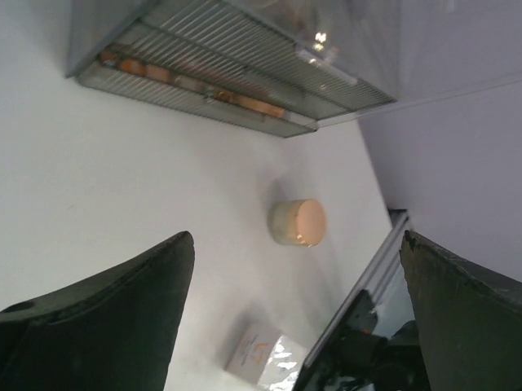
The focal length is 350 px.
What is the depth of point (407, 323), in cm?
44.9
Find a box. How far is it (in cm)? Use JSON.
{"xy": [268, 358], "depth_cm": 34.7}
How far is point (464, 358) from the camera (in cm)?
9.1
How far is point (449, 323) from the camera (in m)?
0.100
